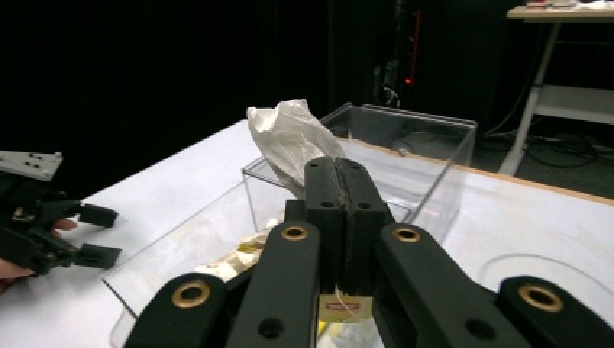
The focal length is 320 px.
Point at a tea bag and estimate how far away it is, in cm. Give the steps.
Position in the image: (290, 142)
Opposite edges: (266, 160), (315, 119)
Span in pixels = sqrt((315 - 266)^2 + (160 - 119)^2) = 64 px
Real span: about 2.7 cm
Depth = focal length * real span / span in pixels = 320 * 2.7 / 64 = 13.5 cm
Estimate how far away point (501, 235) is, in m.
0.34
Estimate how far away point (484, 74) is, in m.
1.44
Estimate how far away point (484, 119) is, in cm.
151.8
